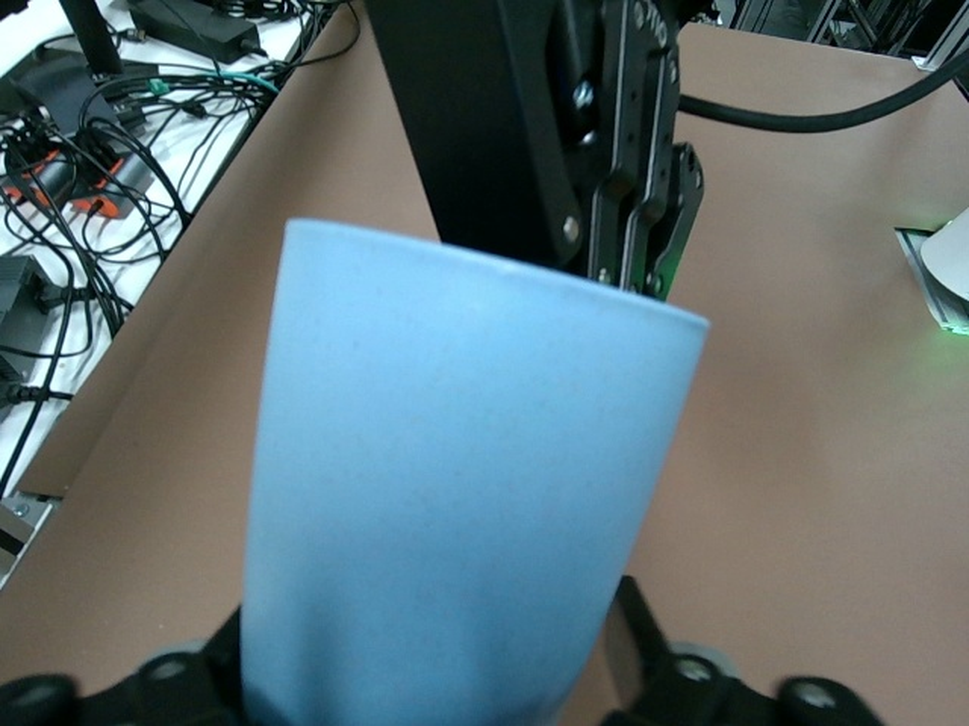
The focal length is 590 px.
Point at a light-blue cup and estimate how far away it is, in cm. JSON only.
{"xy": [470, 415], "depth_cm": 8.3}
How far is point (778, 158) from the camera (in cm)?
90.3
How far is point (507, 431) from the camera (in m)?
0.084
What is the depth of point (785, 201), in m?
0.835
